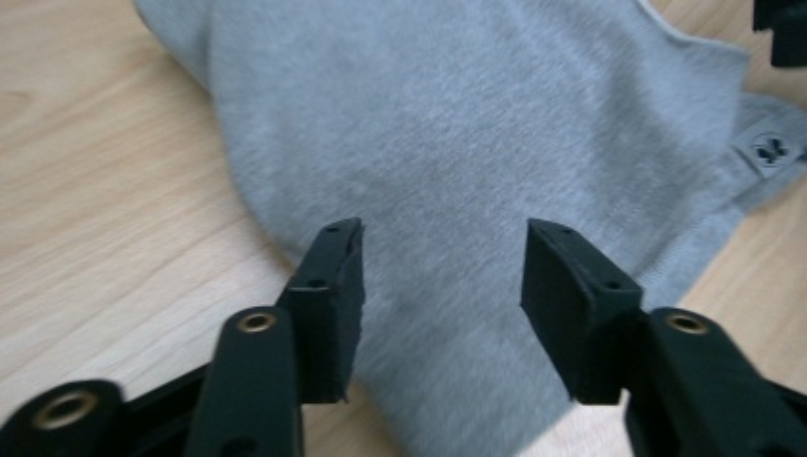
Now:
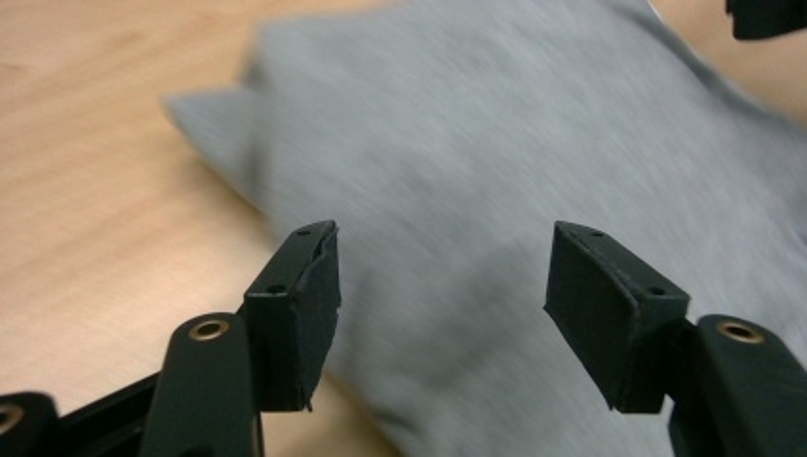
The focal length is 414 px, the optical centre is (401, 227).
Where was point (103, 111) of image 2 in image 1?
[127, 143]
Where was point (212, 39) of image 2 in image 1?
hidden
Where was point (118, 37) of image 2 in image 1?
[131, 54]
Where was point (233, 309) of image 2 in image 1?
hidden
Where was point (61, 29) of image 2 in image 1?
[68, 48]
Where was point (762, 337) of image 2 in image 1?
on the gripper
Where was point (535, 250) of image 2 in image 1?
hidden
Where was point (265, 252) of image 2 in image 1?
hidden
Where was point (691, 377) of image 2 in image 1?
on the gripper
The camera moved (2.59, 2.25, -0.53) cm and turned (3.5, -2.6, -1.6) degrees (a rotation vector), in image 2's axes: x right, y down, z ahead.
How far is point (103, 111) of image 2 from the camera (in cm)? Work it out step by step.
In image 1: (127, 143)
Lens distortion: small
With the camera's turn undone = (127, 143) rotated by (-3.5, 2.6, 1.6) degrees = (158, 164)
Parallax in x = 158 − 103 = 55 px
Pixels from centre = 158 − 401 = -243 px
Depth = (focal length × move right − pixels from centre × move ahead) / parallax = (414 × 2.59 − (-243) × (-0.53)) / 55 = (1072.26 − 128.79) / 55 = 943.47 / 55 = 17.2 cm
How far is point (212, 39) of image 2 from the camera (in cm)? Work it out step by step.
In image 1: hidden, so can't triangulate
Depth by eye ≈ 19.9 cm
